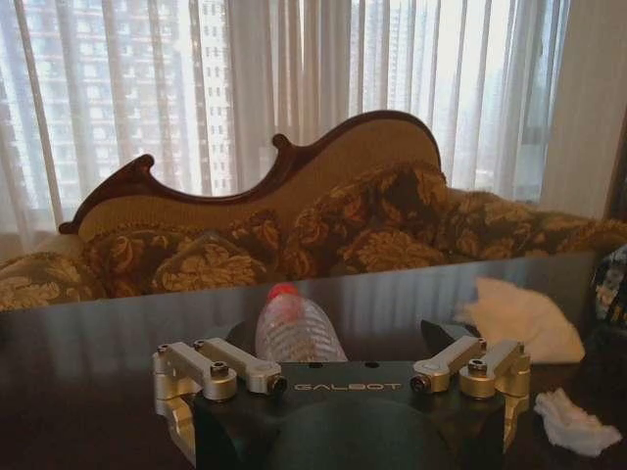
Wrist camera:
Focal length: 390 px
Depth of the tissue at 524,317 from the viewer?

Estimated at 13.5 in.

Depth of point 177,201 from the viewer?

Estimated at 62.1 in.

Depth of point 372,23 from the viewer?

Estimated at 86.5 in.

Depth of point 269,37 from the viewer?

Estimated at 81.1 in.

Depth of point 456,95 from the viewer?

Estimated at 95.5 in.

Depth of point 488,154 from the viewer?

Estimated at 102.8 in.

